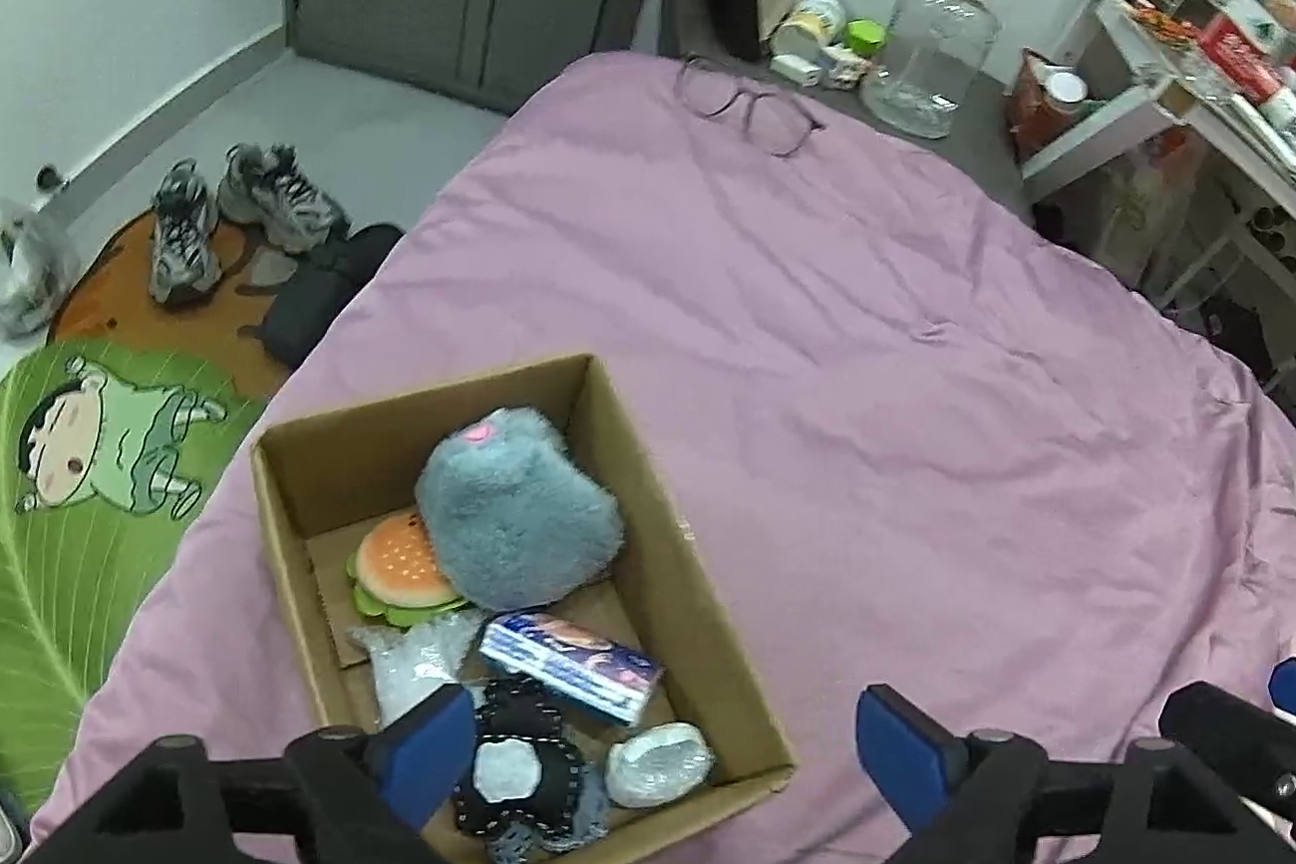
(1) Does the grey plush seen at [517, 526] have to move farther from or closer to the camera to get to the pink bed cover seen at [950, 468]?
Solution: Farther.
(2) Does sliding the pink bed cover seen at [950, 468] across to the cardboard box seen at [335, 472] bring it closer to the camera or take it farther from the camera?
Solution: Closer.
(3) Is the width of the grey plush shorter than 3 centimeters? (Y/N)
Solution: N.
(4) Which horizontal direction in the frame leads the grey plush to the pink bed cover seen at [950, 468]?
Solution: Right.
(5) Toward the cardboard box seen at [335, 472]: must the pink bed cover seen at [950, 468] shift left or right in the frame?
Solution: Left.
